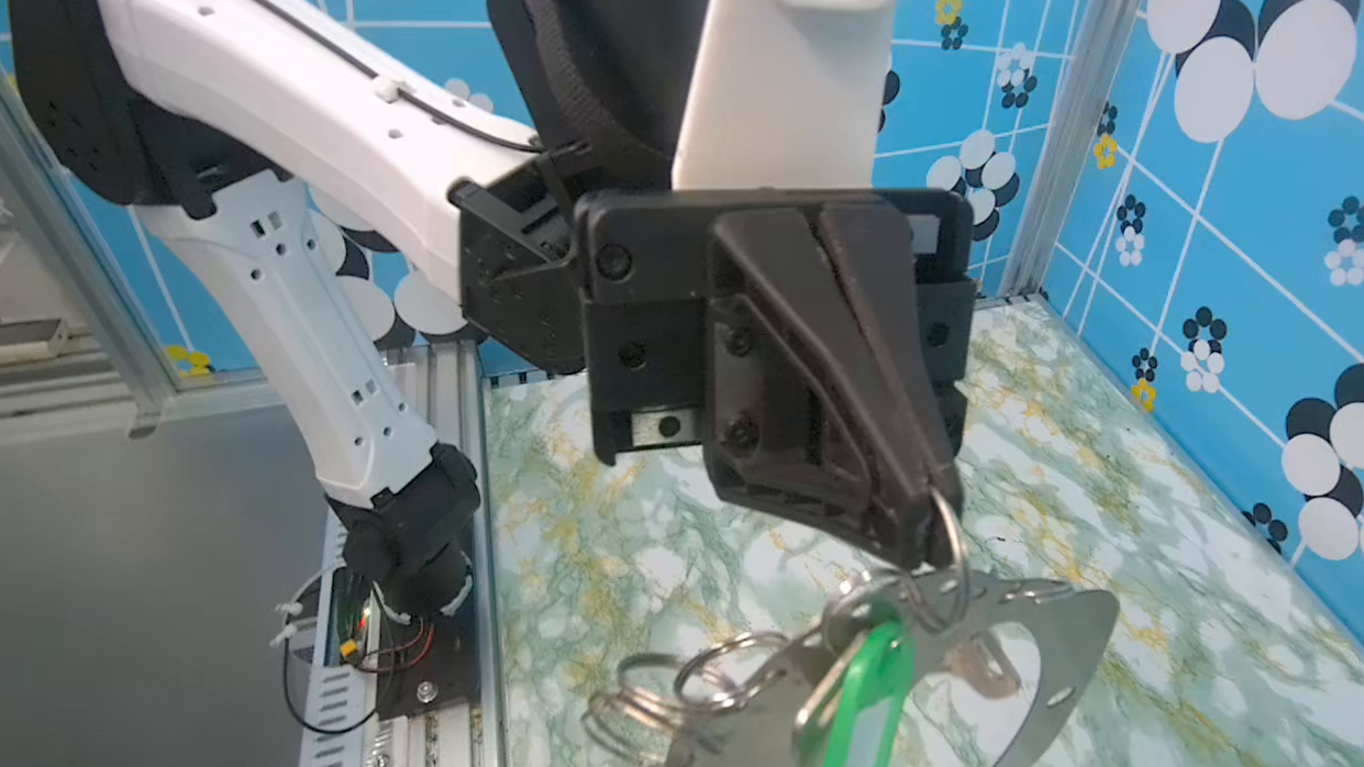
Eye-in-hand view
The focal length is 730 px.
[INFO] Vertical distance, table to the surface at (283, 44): 0.364 m
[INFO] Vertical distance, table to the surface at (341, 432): 0.160 m
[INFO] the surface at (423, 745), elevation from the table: 0.000 m
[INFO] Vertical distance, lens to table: 0.497 m
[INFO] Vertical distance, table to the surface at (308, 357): 0.203 m
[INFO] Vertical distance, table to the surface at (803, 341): 0.398 m
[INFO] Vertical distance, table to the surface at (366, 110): 0.354 m
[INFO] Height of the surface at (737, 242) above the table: 0.404 m
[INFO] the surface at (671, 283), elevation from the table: 0.396 m
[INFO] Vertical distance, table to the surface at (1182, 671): 0.000 m
